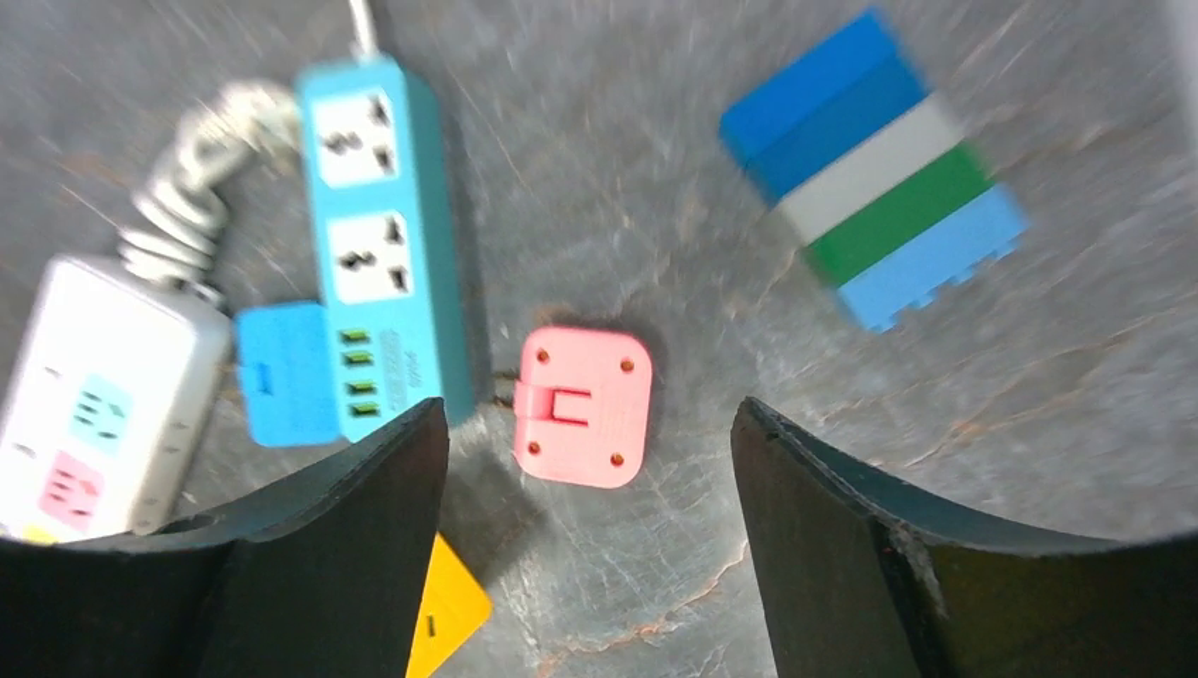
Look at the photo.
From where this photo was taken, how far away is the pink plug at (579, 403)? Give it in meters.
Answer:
~0.257 meters.
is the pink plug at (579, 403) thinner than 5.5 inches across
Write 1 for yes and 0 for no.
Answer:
1
